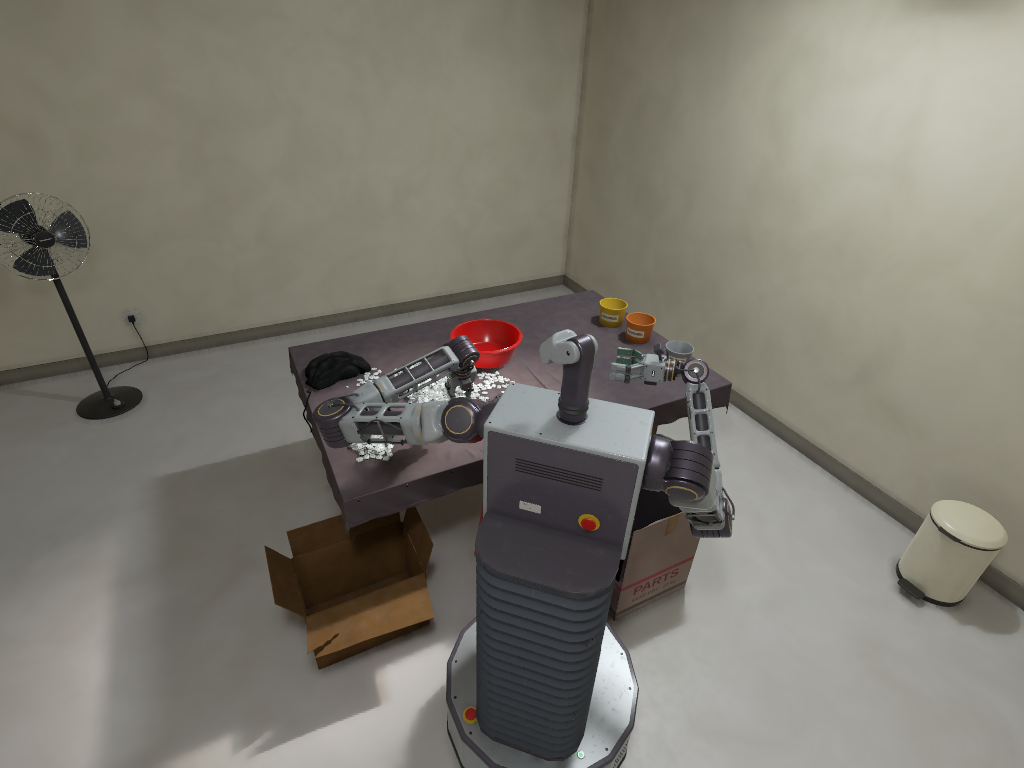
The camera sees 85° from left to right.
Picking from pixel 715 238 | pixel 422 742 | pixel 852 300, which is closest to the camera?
pixel 422 742

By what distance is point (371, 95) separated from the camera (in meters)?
3.506

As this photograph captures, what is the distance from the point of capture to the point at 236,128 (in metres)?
3.270

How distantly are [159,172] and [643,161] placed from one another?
2935mm

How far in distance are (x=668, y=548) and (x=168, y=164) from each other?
3351mm

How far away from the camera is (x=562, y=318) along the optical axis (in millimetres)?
2700

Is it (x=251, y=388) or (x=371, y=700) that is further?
(x=251, y=388)

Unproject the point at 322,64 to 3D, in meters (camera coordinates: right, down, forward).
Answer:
(-1.117, -1.882, 3.305)

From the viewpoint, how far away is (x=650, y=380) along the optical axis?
160.4cm

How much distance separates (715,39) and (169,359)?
12.453 ft

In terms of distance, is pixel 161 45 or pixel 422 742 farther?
pixel 161 45

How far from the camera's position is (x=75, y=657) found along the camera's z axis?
1.992 meters

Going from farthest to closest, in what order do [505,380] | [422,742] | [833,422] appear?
[833,422]
[505,380]
[422,742]

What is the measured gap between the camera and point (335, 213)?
12.350 ft

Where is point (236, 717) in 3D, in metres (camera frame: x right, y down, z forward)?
(-0.905, 1.095, 1.842)

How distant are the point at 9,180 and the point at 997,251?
455.8 cm

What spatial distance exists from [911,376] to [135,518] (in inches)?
139.02

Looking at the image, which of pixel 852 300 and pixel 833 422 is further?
pixel 833 422

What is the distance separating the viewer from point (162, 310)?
11.739 feet

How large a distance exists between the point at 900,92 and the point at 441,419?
2.356m

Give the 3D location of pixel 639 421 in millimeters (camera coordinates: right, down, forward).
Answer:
(275, 81, 1208)

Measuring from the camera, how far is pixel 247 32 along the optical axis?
307.2 centimetres

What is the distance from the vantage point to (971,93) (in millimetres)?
2068
